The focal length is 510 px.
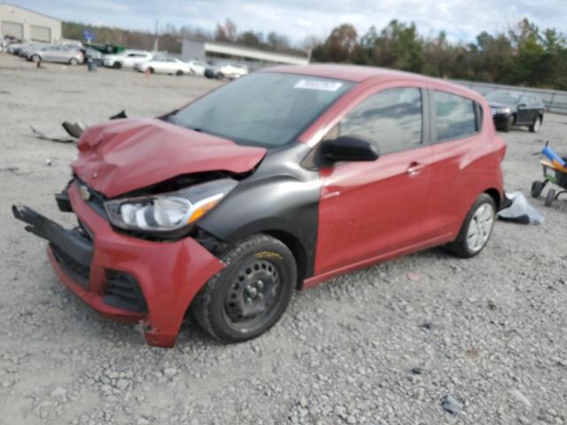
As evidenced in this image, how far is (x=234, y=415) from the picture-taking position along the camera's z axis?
2.65m

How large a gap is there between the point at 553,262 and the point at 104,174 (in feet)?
15.0

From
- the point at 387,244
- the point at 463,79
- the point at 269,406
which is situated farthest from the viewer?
the point at 463,79

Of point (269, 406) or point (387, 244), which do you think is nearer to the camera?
point (269, 406)

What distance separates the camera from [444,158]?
4.30 meters

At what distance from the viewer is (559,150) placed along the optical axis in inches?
617

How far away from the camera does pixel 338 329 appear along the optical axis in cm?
359

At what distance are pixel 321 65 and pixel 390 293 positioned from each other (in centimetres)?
200

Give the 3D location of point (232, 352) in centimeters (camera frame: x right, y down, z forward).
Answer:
(-31, 86, 317)

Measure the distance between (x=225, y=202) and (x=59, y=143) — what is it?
22.2 feet

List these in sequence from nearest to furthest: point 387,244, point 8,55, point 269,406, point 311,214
point 269,406
point 311,214
point 387,244
point 8,55

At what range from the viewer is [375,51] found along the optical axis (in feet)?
234

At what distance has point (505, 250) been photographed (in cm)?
562

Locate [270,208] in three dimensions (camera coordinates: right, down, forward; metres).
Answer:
(-0.08, -0.02, 3.09)

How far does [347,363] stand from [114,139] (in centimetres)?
209

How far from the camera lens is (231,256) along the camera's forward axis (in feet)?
9.71

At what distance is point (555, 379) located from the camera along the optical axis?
3.26 meters

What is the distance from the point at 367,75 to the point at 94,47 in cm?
5706

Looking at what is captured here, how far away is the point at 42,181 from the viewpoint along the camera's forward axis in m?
6.36

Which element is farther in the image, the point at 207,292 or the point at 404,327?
the point at 404,327

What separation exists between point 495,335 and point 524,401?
782 millimetres

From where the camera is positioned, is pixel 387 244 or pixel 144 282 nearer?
pixel 144 282

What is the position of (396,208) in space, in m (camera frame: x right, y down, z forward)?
(0.86, -0.03, 3.93)
